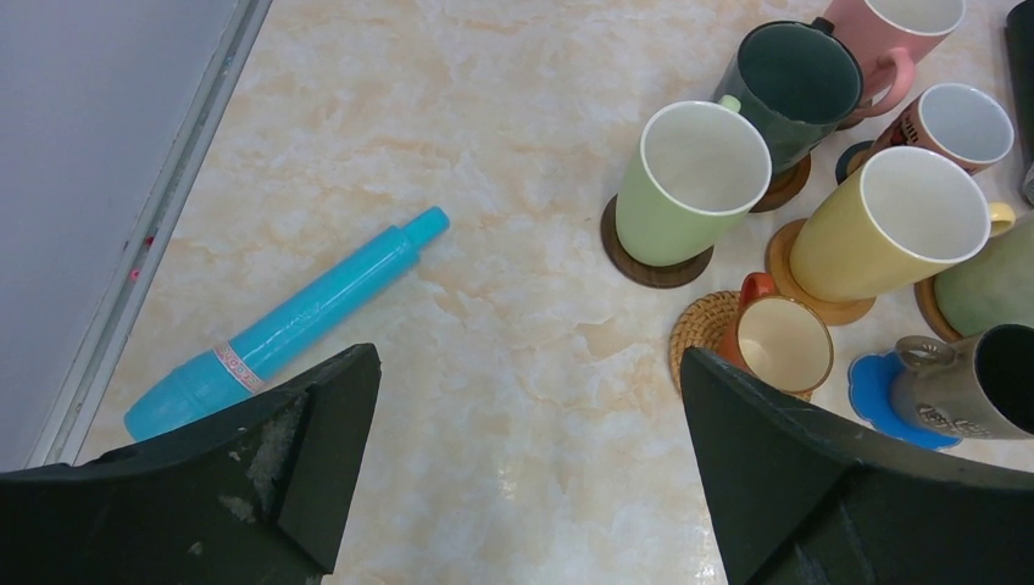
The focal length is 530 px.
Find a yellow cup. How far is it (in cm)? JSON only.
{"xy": [902, 222], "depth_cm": 36.4}
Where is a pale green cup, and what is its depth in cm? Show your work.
Location: (698, 173)
Edges: (618, 239), (747, 121)
Apparent size = √((747 - 618)² + (239 - 121)²) = 175 px
Actual size ≈ 11.1 cm
Distance = focal length × actual size / apparent size = 530 × 11.1 / 175 = 33.6 cm
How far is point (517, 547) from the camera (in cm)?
33.1
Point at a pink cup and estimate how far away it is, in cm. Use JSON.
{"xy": [888, 31], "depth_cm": 37.0}
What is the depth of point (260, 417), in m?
0.092
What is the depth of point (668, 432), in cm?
36.4
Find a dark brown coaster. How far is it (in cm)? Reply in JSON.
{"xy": [788, 183], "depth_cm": 43.1}
